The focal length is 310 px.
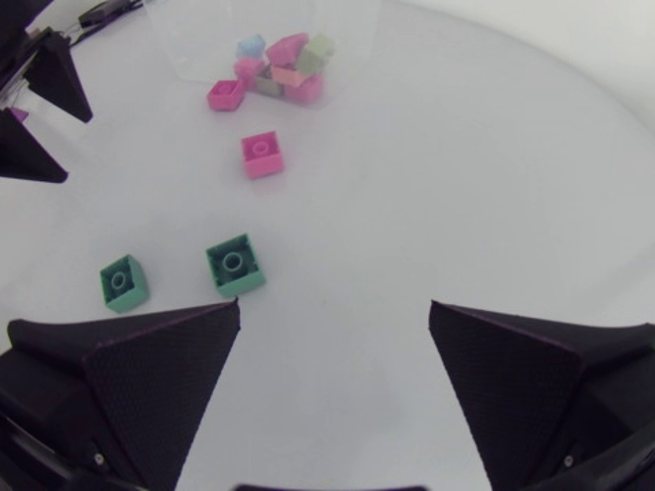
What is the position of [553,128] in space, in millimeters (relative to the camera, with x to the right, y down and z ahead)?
(284, -144, 294)

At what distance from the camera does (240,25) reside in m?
0.242

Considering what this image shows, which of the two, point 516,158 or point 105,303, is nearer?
point 105,303

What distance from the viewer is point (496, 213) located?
235mm

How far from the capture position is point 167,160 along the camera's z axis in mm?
271

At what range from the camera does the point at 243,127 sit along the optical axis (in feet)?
0.946

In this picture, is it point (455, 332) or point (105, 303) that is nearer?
point (455, 332)

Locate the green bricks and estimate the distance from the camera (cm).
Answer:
(123, 284), 19.0 cm

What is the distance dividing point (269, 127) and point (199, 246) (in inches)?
5.42

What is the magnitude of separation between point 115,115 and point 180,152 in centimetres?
16.8

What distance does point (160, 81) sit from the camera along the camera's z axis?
1.152 ft

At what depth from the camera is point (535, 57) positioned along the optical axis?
395 millimetres

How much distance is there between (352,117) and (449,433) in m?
0.284

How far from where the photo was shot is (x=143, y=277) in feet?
0.688

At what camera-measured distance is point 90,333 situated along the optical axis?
0.149 ft

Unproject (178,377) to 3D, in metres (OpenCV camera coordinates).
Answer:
(-0.036, 0.032, 0.063)

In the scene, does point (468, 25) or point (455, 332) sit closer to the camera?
point (455, 332)

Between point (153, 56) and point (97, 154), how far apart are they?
0.805 feet
